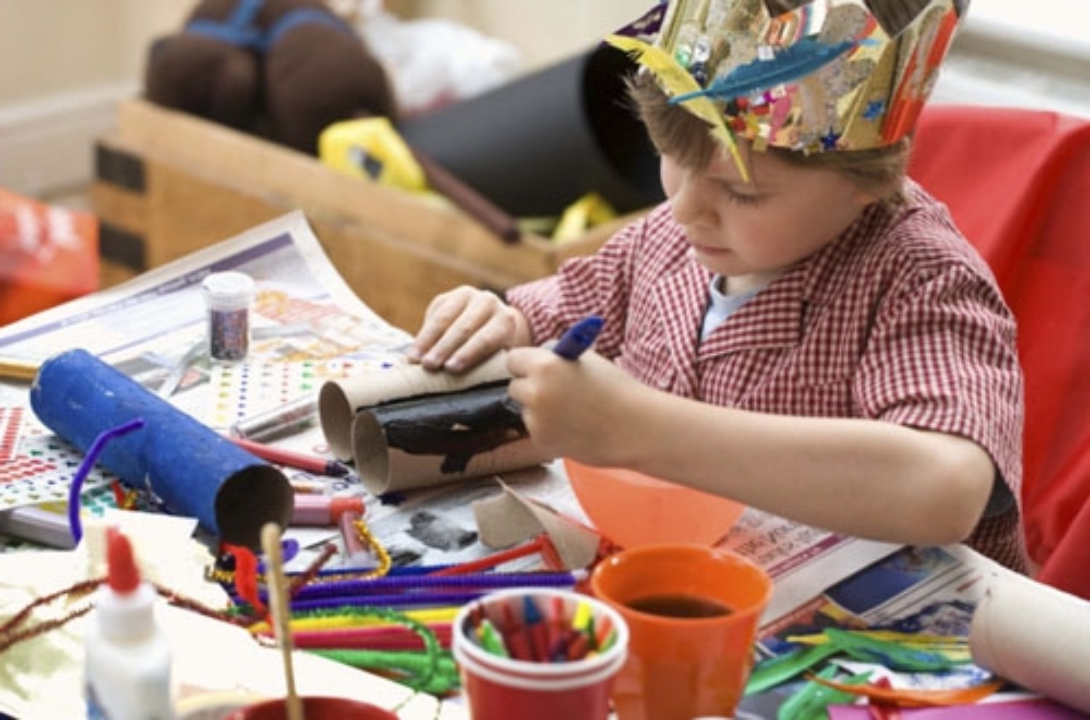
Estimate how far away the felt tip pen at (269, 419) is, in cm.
176.0
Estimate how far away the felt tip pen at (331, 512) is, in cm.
163.1
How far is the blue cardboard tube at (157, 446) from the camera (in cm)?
163.0
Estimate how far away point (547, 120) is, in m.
3.268
